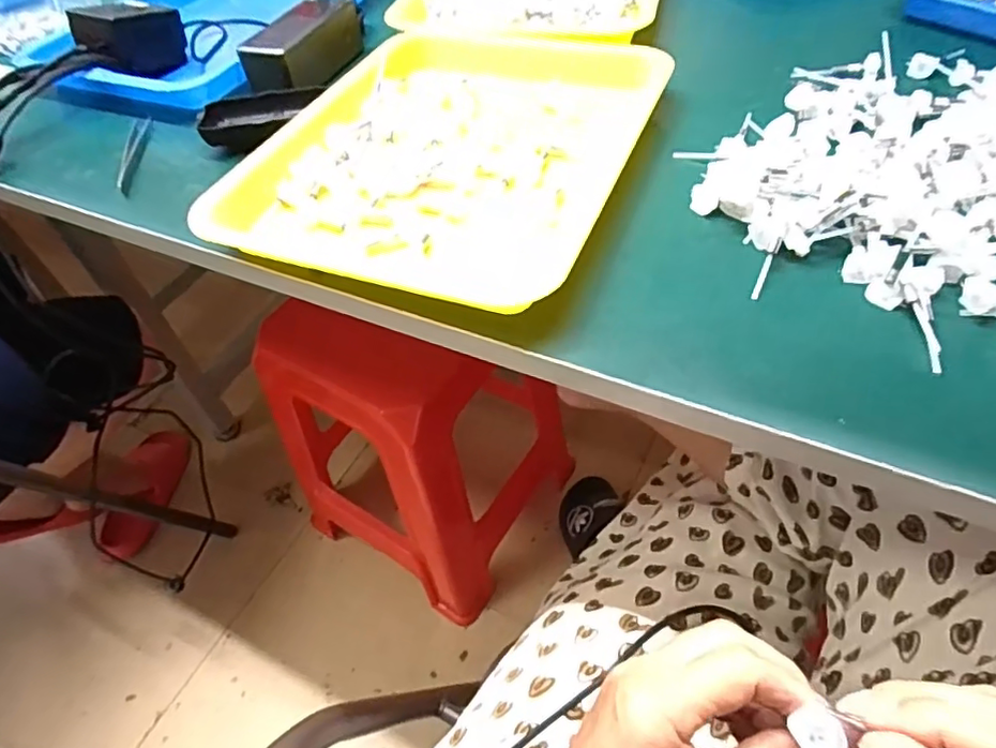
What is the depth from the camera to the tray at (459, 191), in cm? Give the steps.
Edge pixels: (187, 222), (674, 61)
Physical size across the line of sight ≈ 38.9 cm
Size in the image = sqrt((674 - 187)^2 + (222 - 61)^2) = 513 px
Focal length ≈ 610 px
Depth = focal length * physical size / size in the image = 610 * 38.9 / 513 = 46.3 cm
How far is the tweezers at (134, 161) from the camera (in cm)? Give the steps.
Edge pixels: (148, 118), (120, 194)
Physical size across the line of sight ≈ 6.9 cm
Size in the image = sqrt((148 - 120)^2 + (194 - 118)^2) = 81 px
Depth = focal length * physical size / size in the image = 610 * 6.9 / 81 = 52.0 cm
